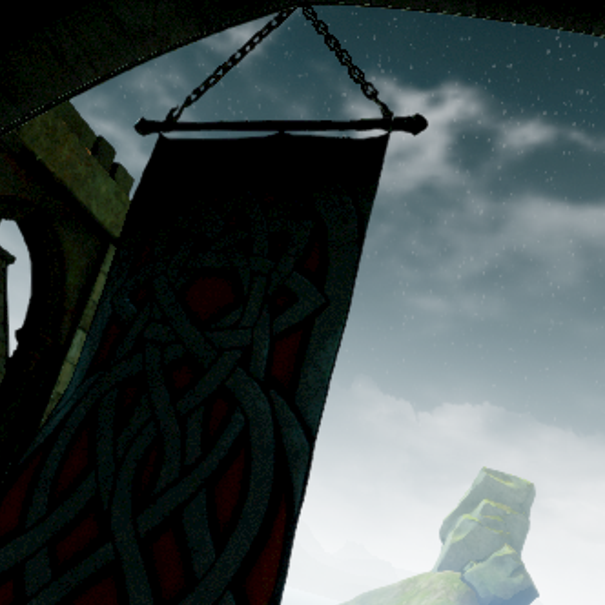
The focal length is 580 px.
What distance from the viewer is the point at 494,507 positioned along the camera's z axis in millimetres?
75854

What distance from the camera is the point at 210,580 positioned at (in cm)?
232

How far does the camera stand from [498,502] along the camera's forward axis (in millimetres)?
77285

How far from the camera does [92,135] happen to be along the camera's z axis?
8129mm

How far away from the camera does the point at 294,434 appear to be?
8.40 ft

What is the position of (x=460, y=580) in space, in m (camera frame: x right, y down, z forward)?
(17.02, 31.03, 68.94)

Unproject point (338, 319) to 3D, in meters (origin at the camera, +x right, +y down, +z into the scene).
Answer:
(0.15, 0.08, 2.88)

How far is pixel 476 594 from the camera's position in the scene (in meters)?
66.9

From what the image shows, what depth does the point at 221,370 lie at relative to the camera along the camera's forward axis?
2.89m

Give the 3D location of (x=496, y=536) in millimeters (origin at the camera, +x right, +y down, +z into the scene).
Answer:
(22248, 27565, 73185)

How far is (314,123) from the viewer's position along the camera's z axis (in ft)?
12.2

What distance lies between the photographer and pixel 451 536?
75.0 meters
